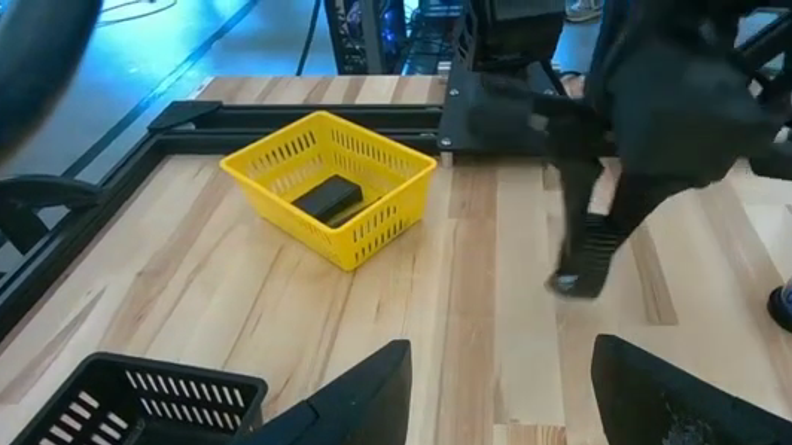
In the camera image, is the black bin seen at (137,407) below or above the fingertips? In the camera image, the black bin seen at (137,407) is below the fingertips.
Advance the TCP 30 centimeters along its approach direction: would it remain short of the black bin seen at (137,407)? no
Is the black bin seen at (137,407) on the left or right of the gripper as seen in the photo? Measured against the claw, the black bin seen at (137,407) lies left.
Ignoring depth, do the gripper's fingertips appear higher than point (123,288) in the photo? No.
